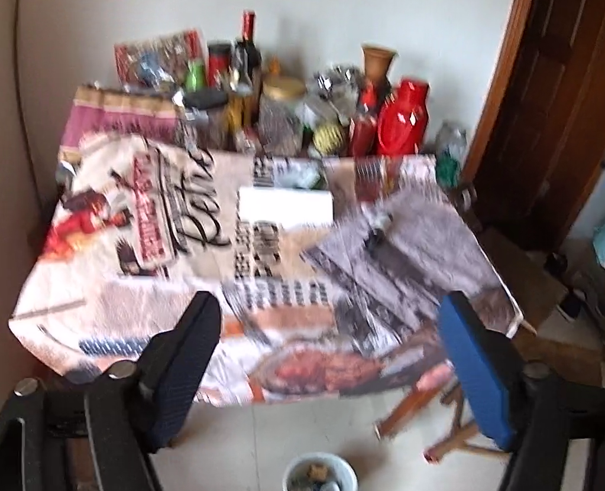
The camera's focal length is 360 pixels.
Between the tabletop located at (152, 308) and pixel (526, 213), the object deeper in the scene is pixel (526, 213).
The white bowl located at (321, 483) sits 84.2 centimetres from the camera.
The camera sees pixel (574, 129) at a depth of 136.2 centimetres.
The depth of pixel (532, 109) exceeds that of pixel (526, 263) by 61.3 centimetres.
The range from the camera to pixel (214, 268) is 52.1 centimetres.
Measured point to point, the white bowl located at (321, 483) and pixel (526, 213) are 178.0 centimetres apart.
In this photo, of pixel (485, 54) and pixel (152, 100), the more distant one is pixel (485, 54).
